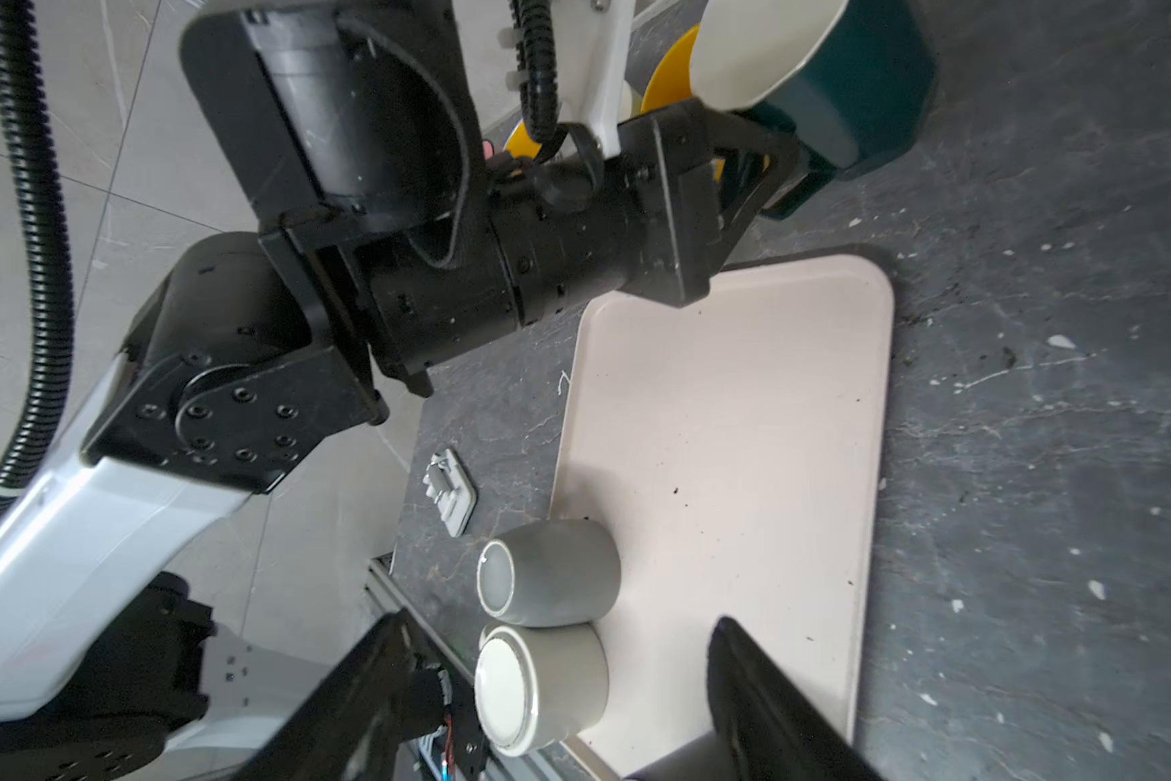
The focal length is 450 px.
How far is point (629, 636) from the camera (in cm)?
36.9
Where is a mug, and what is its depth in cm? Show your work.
Position in the image: (543, 670)
Opposite edges: (474, 690), (607, 689)
Size in the image = sqrt((607 - 474)^2 + (690 - 689)^2) = 133 px
True size ≈ 10.8 cm
Depth = focal length * true size / size in the image = 450 * 10.8 / 133 = 36.5 cm
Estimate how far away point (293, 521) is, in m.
0.724
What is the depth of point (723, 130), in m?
0.183
